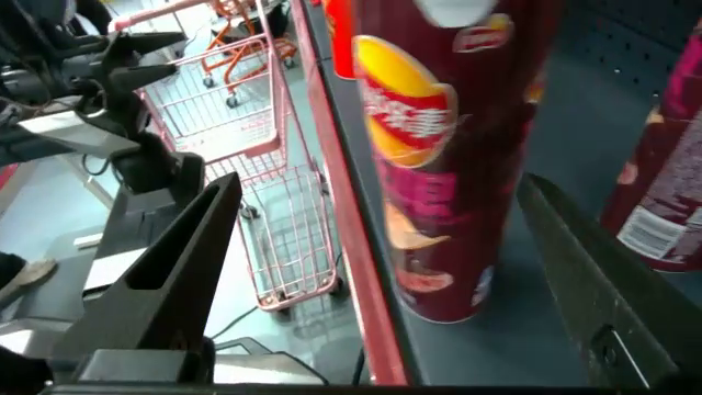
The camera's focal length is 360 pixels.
Q1. What's the distance to the spot at (x=147, y=162) from the camera position in centimetres?
A1. 56.4 centimeters

Q2. The spot at (x=550, y=130) or the spot at (x=468, y=342): which one is farther away from the camera?
A2. the spot at (x=550, y=130)

Q3. At what distance from the camera does the spot at (x=668, y=346) appear in centimetres?
A3. 6.6 centimeters

Q4. Is it the spot at (x=427, y=108) or the spot at (x=511, y=298) that's farther from the camera?
A4. the spot at (x=511, y=298)

Q5. The spot at (x=478, y=343) — depth in centimetres?
A5. 21.8 centimeters

Q6. distance from the spot at (x=668, y=346) to the spot at (x=147, y=162) in centimetres?
A6. 63.2 centimeters

